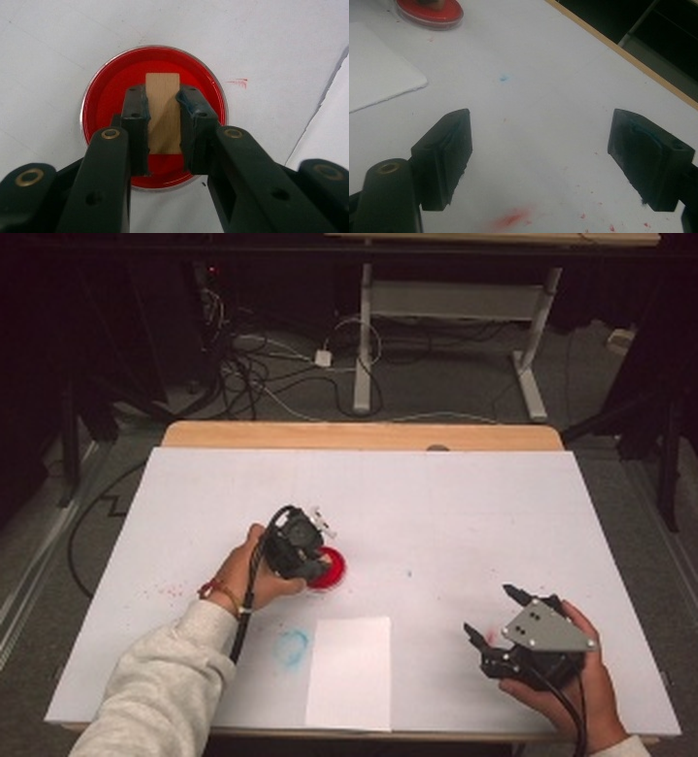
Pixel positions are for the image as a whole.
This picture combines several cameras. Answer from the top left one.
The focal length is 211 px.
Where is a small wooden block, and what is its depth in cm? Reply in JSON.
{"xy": [163, 104], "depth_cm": 9.9}
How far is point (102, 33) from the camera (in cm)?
13.4
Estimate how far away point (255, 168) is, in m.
0.06
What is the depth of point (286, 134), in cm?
12.1
